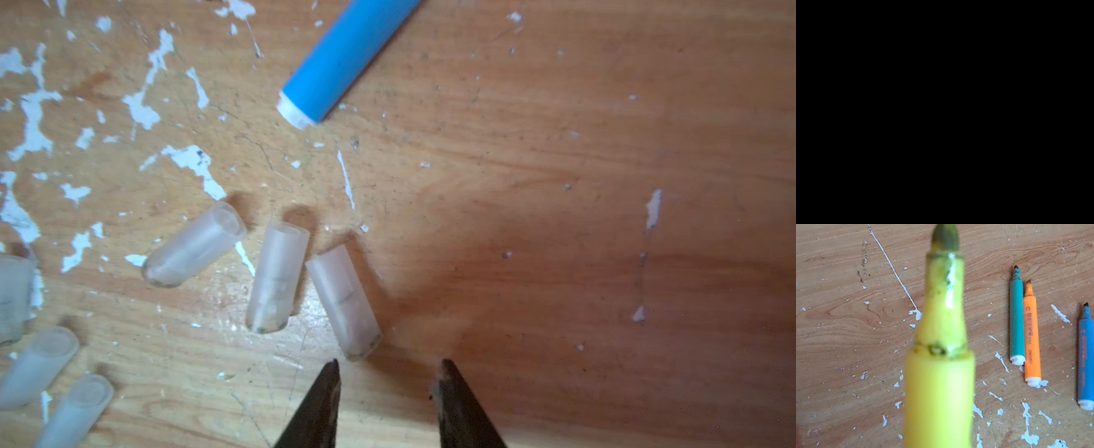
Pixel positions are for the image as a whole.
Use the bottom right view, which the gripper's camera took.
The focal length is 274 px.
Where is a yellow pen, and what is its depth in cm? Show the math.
Pixel: (937, 403)
Opposite edges: (905, 389), (974, 391)
Apparent size = sqrt((974 - 905)**2 + (391 - 389)**2) = 69 px
Physical size ~ 1.4 cm
Distance from the camera = focal length * physical size / apparent size = 274 * 1.4 / 69 = 5.6 cm
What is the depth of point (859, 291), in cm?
30.4
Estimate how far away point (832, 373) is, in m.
0.259
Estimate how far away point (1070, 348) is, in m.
0.313
